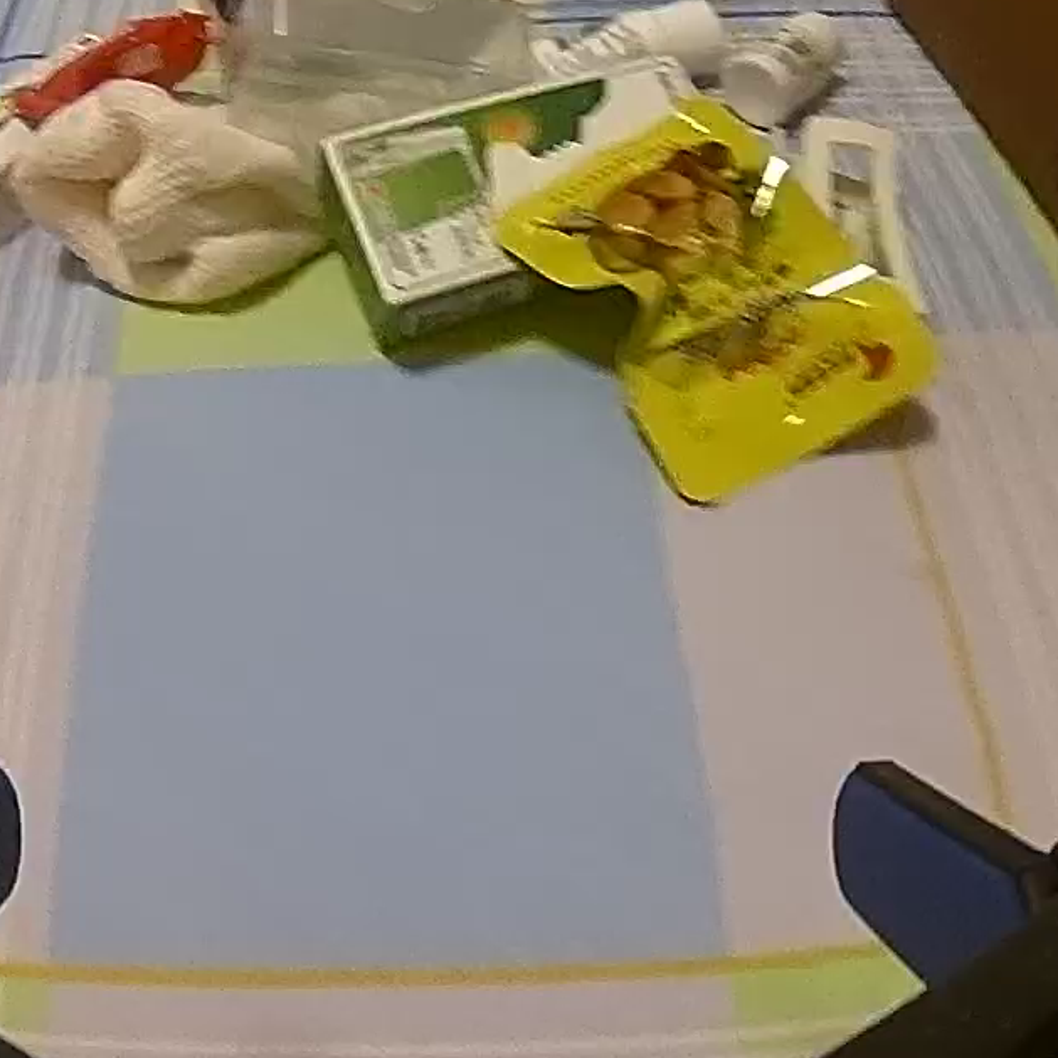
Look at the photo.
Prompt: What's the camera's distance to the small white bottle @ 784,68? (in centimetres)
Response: Along the camera's viewing axis, the small white bottle @ 784,68 is 39.3 cm out.

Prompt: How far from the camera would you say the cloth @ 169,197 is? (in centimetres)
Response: The depth of the cloth @ 169,197 is 33.9 cm.

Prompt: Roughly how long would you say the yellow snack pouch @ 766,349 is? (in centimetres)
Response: The real-world length of the yellow snack pouch @ 766,349 comes to approximately 10.2 cm.

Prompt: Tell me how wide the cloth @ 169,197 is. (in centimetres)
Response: The estimated width of the cloth @ 169,197 is 7.7 cm.

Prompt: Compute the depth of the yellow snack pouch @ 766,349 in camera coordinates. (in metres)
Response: Looking through the camera, the yellow snack pouch @ 766,349 is about 0.320 m away.

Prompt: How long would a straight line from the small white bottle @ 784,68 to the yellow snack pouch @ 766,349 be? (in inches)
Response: In the real scene, the small white bottle @ 784,68 and the yellow snack pouch @ 766,349 are separated by 5.1 in, point to point.

